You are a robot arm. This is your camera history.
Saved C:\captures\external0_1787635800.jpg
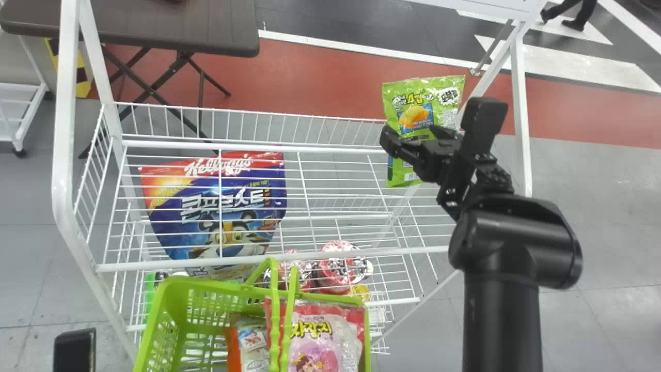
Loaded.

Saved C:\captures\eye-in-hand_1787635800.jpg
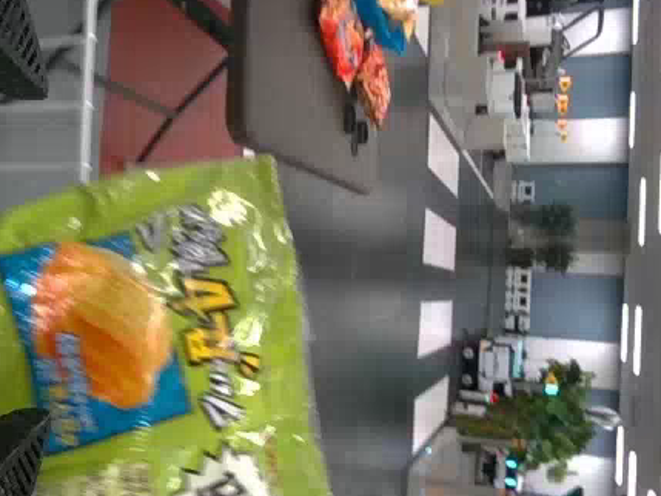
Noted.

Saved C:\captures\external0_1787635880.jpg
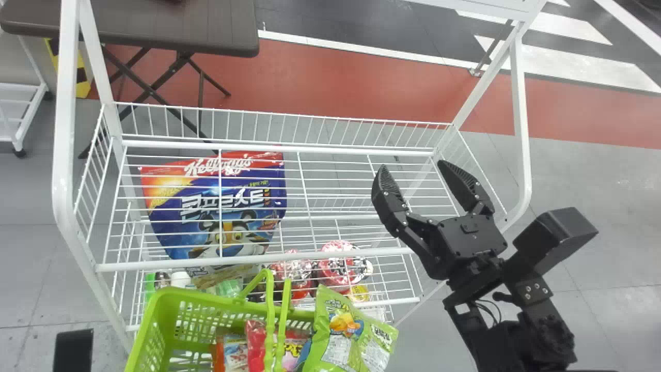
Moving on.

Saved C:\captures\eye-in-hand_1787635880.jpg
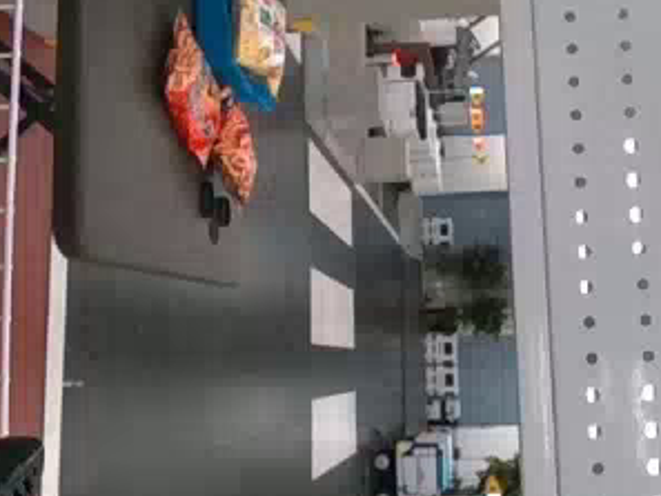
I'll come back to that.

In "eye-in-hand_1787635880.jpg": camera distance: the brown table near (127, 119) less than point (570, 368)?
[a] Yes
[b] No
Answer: [b] No
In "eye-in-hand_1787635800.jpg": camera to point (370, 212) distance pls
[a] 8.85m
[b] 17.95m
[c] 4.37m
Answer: [c] 4.37m
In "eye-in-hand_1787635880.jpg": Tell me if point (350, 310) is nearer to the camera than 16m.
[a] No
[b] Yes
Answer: [b] Yes
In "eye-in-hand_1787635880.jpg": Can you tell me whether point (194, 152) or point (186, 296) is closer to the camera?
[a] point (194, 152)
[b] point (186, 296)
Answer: [a] point (194, 152)
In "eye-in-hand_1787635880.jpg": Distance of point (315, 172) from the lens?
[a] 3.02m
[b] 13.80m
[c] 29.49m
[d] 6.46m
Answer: [d] 6.46m
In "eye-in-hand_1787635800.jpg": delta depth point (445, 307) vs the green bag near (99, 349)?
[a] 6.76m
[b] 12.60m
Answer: [a] 6.76m
